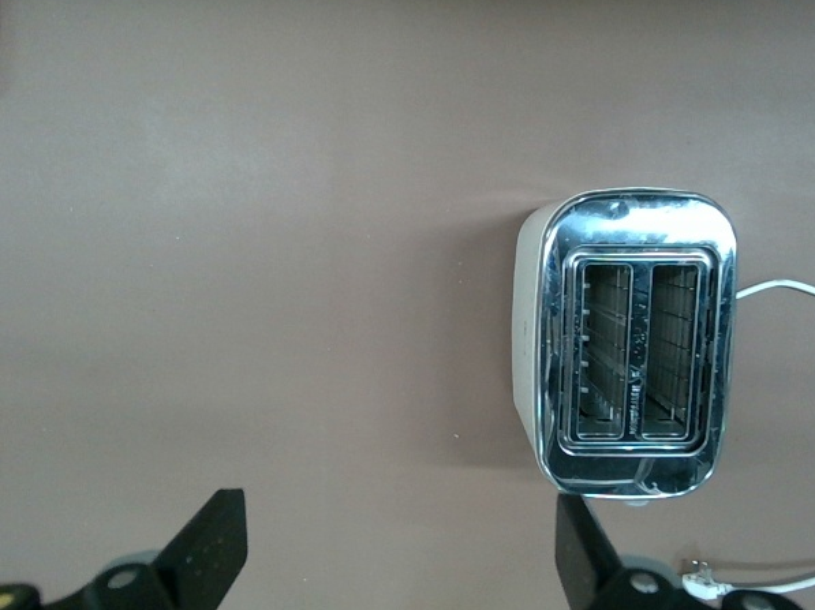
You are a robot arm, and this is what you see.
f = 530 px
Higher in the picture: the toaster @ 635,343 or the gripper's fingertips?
the toaster @ 635,343
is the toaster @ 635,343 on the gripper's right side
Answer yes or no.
yes
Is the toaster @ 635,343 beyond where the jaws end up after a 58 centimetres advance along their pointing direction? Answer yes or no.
no
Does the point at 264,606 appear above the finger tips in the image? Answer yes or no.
no
